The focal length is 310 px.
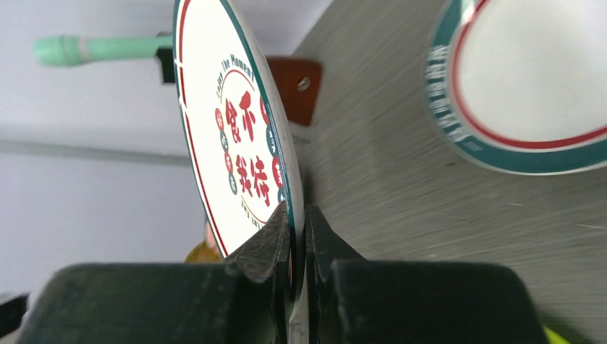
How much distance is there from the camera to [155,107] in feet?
2.504

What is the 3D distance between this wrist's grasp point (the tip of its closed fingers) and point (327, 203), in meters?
0.325

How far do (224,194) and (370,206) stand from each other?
22.5 centimetres

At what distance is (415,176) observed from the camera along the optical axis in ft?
1.112

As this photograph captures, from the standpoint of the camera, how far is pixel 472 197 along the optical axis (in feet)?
0.932

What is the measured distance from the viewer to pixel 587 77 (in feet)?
0.708

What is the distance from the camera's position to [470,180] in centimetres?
28.6

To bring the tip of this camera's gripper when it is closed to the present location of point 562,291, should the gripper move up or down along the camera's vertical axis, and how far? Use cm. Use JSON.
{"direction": "down", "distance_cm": 6.9}

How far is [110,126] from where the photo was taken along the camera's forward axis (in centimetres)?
81.9

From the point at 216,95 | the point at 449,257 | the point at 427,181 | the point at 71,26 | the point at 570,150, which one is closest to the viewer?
the point at 216,95

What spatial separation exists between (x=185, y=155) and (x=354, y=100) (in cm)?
75.3

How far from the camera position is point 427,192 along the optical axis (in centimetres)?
32.5

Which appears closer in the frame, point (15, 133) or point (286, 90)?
point (286, 90)

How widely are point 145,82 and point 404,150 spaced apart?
58.8cm

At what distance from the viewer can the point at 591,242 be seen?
0.211 metres

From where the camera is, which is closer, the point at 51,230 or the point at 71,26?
the point at 71,26

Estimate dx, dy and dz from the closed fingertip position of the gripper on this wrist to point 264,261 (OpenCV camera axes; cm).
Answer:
(-0.7, 0.5, -7.3)

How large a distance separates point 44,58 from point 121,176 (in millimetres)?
539

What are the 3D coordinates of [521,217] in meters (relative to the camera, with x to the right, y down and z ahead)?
(0.175, 0.036, 0.248)

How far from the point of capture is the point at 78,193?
2.790ft

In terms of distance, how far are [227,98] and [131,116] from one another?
0.738 meters

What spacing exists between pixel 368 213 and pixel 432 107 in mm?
156

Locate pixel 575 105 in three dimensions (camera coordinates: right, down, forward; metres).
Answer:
(0.194, -0.048, 0.220)

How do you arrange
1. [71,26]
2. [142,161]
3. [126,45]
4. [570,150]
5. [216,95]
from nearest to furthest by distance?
[216,95] < [570,150] < [126,45] < [71,26] < [142,161]

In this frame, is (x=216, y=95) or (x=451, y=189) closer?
(x=216, y=95)

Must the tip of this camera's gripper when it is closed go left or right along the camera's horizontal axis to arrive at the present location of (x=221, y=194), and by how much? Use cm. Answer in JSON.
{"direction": "left", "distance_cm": 5.8}

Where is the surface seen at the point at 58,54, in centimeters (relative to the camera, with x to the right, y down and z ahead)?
(-36.1, -17.3, 44.7)
